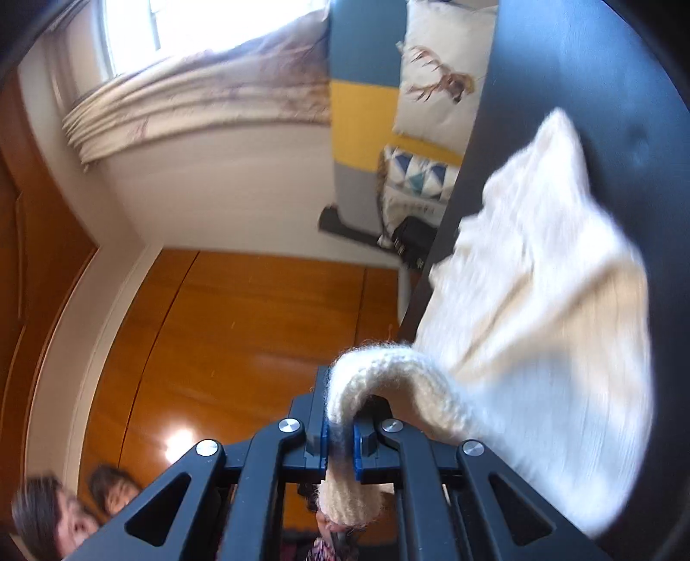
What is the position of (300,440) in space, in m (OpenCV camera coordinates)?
(-0.012, 0.044, 0.075)

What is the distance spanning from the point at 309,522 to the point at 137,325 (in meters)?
1.801

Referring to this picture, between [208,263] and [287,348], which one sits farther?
[208,263]

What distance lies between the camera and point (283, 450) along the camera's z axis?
0.069 m

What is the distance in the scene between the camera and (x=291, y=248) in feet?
6.177

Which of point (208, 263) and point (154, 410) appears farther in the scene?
point (208, 263)

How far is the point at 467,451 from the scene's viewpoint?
2.48 inches

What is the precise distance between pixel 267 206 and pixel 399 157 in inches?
40.58

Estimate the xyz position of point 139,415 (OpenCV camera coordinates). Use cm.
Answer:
(-129.4, 73.8, 122.4)

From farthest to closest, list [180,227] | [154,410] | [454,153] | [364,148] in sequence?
1. [180,227]
2. [154,410]
3. [364,148]
4. [454,153]

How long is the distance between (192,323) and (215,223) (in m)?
0.747

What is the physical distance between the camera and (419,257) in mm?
1004

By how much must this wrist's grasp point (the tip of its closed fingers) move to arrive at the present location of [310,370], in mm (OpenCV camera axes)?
(-167, 352, 1330)

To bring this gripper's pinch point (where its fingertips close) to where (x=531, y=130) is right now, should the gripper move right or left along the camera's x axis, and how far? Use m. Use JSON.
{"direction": "right", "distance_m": 0.185}

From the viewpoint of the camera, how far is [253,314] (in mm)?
1665

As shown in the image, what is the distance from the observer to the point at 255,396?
136.0 cm

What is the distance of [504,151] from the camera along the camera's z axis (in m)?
0.230

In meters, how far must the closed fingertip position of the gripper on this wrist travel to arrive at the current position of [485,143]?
0.358

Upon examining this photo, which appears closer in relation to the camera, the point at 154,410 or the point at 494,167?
the point at 494,167

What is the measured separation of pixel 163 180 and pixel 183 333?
1.107m

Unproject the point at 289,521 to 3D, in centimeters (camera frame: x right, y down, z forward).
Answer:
(-26.2, 114.3, 100.4)

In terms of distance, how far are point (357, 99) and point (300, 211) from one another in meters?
0.899

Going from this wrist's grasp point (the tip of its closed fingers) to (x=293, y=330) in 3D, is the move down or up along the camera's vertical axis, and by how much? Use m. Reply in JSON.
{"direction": "down", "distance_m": 0.142}

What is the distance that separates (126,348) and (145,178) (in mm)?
1275

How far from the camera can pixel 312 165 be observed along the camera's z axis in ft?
4.252

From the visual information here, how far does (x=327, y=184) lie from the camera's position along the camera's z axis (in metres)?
1.388

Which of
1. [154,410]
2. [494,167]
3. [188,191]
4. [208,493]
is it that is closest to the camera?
[208,493]
